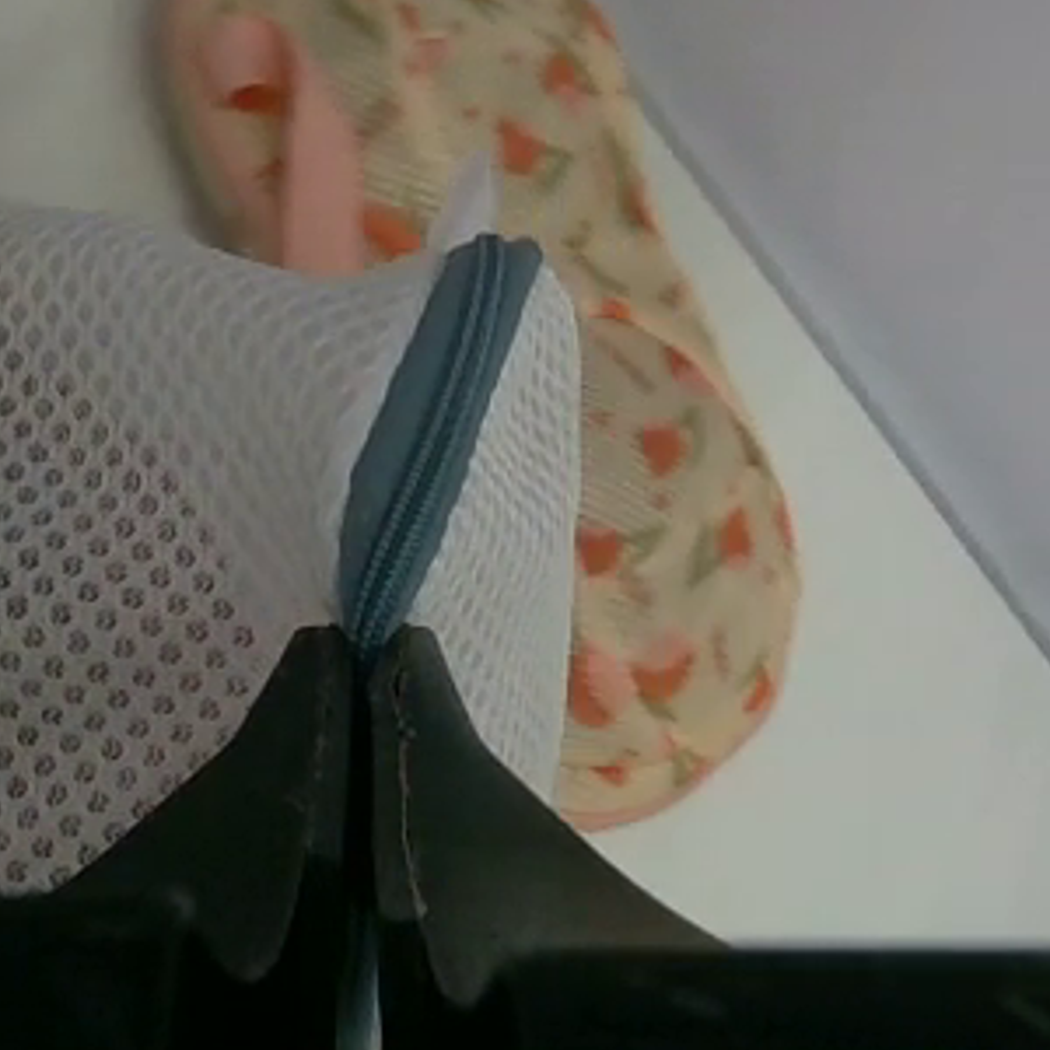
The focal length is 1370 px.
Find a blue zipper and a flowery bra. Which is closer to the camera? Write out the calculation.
Blue zipper: at (442, 432), depth ≈ 15.3 cm
Flowery bra: at (617, 309), depth ≈ 42.7 cm
Comparison: 15.3 < 42.7
Answer: blue zipper
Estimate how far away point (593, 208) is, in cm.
43.9
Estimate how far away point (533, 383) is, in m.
0.169
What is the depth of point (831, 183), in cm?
52.8
